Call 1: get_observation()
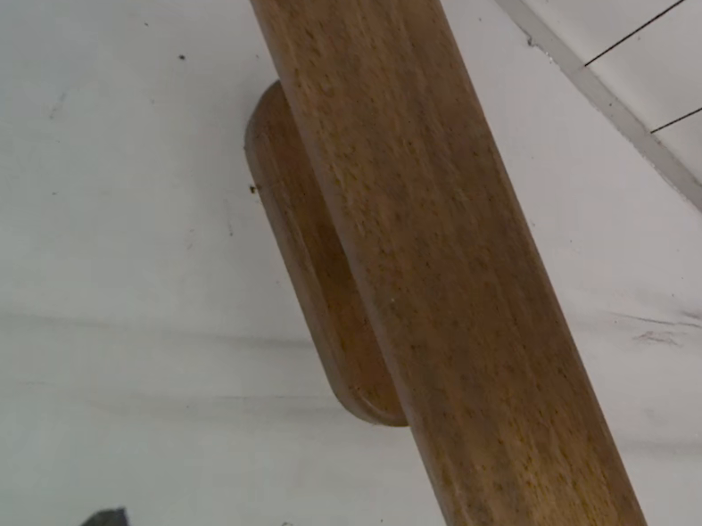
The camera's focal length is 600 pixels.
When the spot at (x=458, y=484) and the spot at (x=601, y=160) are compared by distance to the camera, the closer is the spot at (x=458, y=484).
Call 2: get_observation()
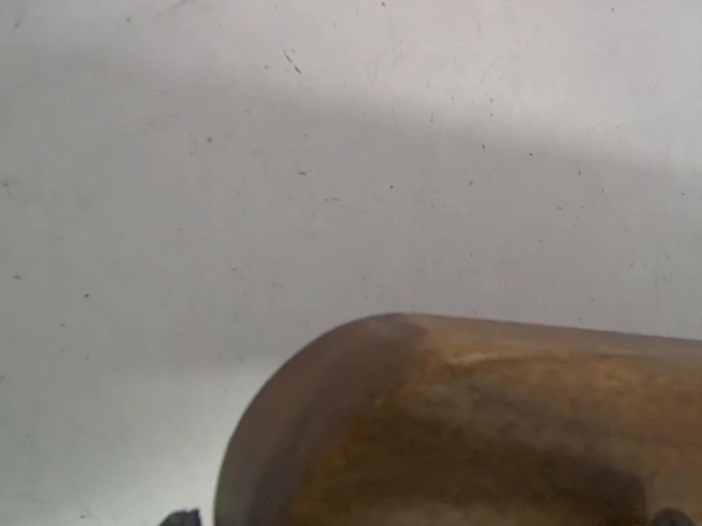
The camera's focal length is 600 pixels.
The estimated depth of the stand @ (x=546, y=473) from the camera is 0.084 m.
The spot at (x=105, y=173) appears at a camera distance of 0.144 m.
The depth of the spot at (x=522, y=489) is 0.083 m.
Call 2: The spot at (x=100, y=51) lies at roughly 0.144 m from the camera.
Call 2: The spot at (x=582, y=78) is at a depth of 0.212 m.
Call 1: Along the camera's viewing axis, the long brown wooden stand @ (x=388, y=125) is 0.157 m out.
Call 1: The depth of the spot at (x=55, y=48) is 0.211 m.
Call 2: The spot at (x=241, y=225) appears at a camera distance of 0.156 m.
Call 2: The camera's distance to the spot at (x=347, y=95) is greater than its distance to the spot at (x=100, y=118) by 0.027 m.
